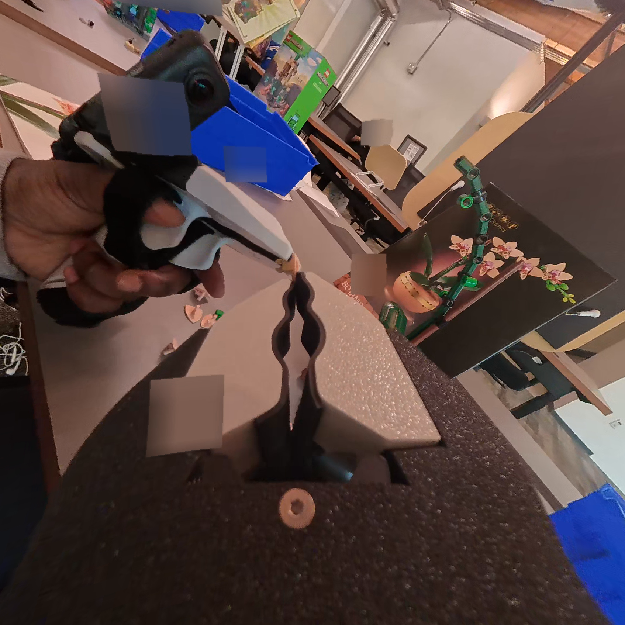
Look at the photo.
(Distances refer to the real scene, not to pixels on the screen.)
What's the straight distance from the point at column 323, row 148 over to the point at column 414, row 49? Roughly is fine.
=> Somewhere around 14 ft.
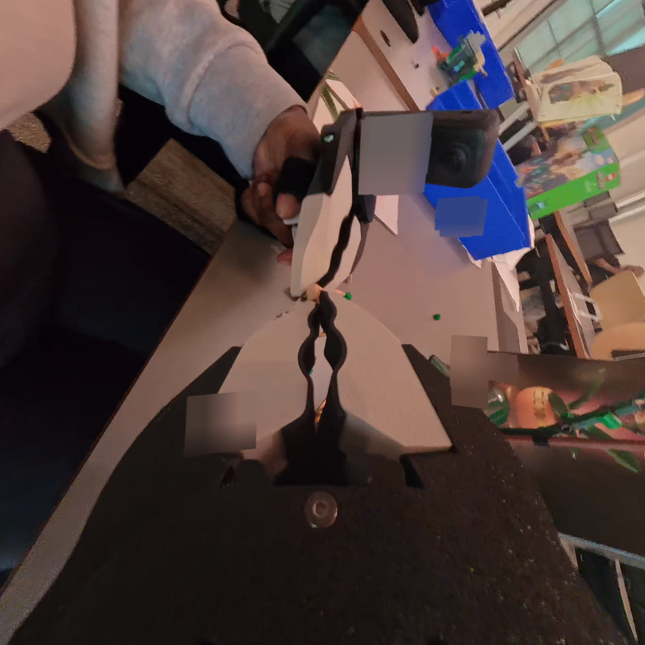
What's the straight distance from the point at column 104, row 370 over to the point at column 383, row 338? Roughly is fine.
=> Somewhere around 1 ft.
